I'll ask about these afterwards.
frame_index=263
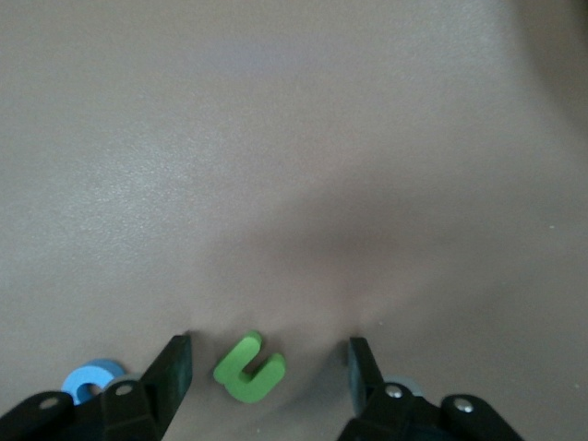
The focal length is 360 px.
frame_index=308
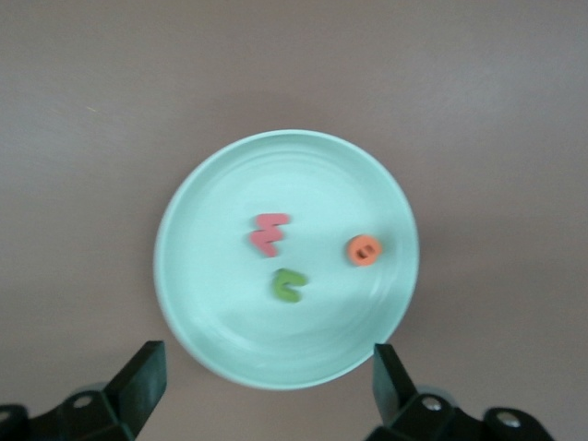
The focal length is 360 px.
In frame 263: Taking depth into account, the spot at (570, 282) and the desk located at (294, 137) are 14 cm apart.
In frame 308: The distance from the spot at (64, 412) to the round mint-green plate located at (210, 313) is 18 cm.
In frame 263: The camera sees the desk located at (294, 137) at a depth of 15 cm.
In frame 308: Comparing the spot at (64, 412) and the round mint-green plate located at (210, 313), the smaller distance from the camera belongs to the spot at (64, 412).
